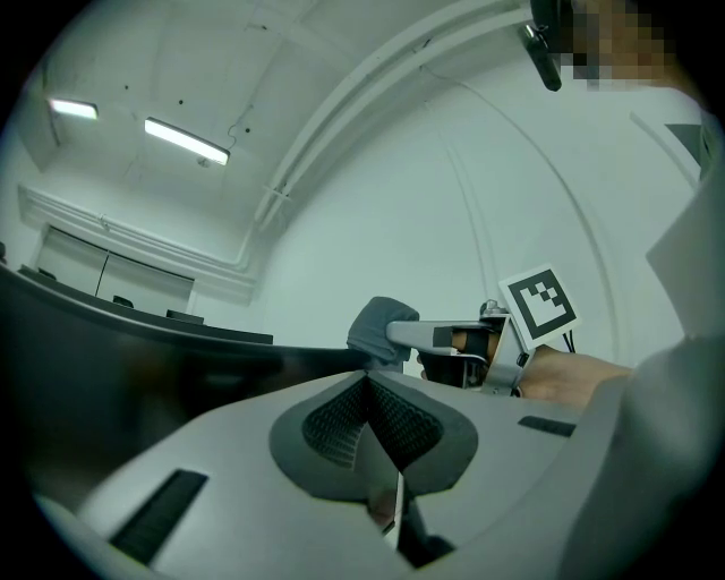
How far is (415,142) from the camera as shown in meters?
0.81

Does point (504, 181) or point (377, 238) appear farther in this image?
point (377, 238)

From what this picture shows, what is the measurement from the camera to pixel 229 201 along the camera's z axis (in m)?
2.26

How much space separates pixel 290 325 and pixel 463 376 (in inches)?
53.28

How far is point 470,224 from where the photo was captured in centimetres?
47.9

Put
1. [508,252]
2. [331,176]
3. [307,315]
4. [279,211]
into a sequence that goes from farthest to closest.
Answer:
[279,211] → [331,176] → [307,315] → [508,252]

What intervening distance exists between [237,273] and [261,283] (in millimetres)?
423

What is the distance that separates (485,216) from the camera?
0.45 m

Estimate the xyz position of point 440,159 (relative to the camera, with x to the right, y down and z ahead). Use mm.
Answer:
(348, -604, 640)

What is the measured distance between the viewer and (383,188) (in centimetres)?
90.6

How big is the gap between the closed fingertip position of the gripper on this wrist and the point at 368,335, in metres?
0.10

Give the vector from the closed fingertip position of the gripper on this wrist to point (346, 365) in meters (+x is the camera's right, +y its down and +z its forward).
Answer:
(-0.026, 0.018, 0.041)

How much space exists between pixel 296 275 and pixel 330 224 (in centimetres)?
56.4

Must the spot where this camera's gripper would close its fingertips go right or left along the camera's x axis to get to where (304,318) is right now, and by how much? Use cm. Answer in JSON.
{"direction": "left", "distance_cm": 43.9}

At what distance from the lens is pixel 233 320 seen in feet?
7.94

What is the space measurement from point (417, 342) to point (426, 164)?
880 millimetres

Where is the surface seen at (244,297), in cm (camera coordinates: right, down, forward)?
(-208.3, 14.0, 258.8)

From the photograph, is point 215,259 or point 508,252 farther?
point 215,259

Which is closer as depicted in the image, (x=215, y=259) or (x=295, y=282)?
(x=295, y=282)

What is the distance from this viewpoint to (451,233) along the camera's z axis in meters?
0.53

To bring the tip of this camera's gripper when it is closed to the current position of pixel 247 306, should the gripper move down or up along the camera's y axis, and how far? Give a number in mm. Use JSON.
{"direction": "down", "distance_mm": 245}

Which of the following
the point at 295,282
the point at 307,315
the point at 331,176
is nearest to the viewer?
the point at 307,315

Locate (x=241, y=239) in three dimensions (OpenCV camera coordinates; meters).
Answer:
(-2.028, -0.821, 2.403)

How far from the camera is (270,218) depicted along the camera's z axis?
7.558 feet

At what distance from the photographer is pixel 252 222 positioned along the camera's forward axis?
2.35 m

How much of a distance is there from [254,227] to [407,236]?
8.916ft

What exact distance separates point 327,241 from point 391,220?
1.952 ft
